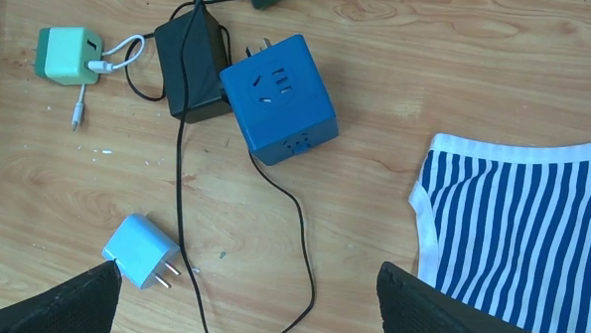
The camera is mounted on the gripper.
Pick the object that is smaller in real life, the light-blue plug or the blue cube socket.
1. the light-blue plug
2. the blue cube socket
Answer: 1
Given the striped cloth at (582, 240), is the black adapter left or right of it in the image?
1. right
2. left
Answer: 2
left or right: which way does the striped cloth at (582, 240) go to reach the blue cube socket?
1. left
2. right
Answer: 1
Please say whether the blue cube socket appears left or right of the light-blue plug in the photo.
1. right
2. left
Answer: 1
quick one: in the image, would the striped cloth at (582, 240) go down or up to get to the black adapter?
1. down
2. up
Answer: 2
